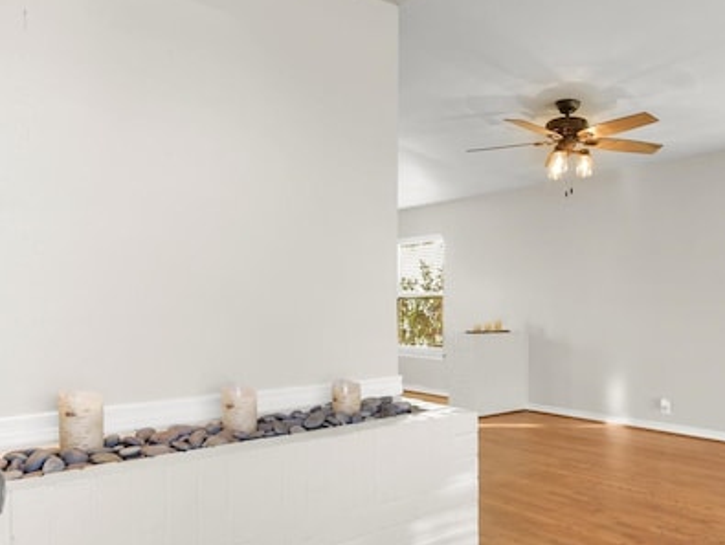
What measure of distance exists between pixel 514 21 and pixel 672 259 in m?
3.37

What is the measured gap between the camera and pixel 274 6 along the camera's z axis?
2.19m

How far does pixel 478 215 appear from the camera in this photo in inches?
292

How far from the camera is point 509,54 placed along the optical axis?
11.2ft

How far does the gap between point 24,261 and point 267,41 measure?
1.02m

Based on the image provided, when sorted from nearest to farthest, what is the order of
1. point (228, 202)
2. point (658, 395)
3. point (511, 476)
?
point (228, 202) < point (511, 476) < point (658, 395)

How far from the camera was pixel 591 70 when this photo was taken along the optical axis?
3.58 meters

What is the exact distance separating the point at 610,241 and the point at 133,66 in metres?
5.13

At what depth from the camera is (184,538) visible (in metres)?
1.37

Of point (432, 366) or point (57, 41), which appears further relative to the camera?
point (432, 366)

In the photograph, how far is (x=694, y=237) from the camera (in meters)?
5.30

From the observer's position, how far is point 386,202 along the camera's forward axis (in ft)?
7.85

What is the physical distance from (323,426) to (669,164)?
494 cm

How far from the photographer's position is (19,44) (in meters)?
1.75

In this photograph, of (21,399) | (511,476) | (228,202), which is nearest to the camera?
(21,399)

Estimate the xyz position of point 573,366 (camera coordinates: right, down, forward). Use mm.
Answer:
(2217, 982, 6248)

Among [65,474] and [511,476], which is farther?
[511,476]

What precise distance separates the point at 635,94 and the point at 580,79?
1.60 feet

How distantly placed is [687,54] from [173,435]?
3194 mm

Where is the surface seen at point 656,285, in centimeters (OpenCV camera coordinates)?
(276, 12, 558)

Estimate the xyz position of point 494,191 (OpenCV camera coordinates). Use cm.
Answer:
(154, -92, 715)

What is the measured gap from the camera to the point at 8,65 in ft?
5.69

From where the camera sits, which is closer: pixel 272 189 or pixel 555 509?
pixel 272 189
